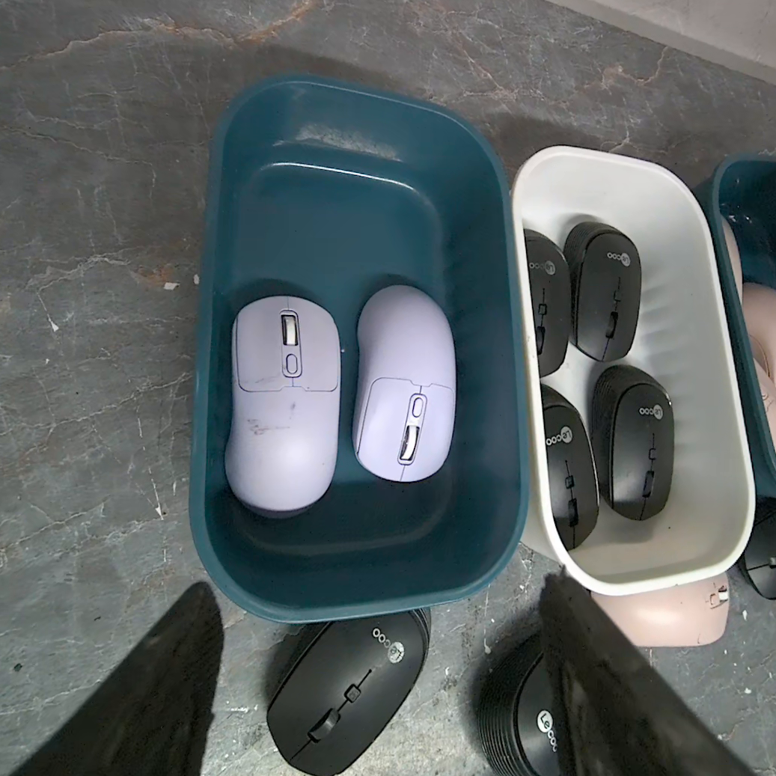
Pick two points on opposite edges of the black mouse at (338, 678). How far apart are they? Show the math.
True span ≈ 6.0 cm
Edges: (292, 656), (399, 707)
Span in pixels = √((399 − 292)² + (707 − 656)²) = 119 px
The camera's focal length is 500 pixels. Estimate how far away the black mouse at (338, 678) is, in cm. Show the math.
Depth = focal length × true span / span in pixels = 500 × 6.0 / 119 = 25.2 cm
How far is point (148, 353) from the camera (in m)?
0.27
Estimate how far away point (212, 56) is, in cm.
31.6
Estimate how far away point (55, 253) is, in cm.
26.5
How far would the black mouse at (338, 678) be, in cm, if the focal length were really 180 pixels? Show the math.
Depth = focal length × true span / span in pixels = 180 × 6.0 / 119 = 9.1 cm
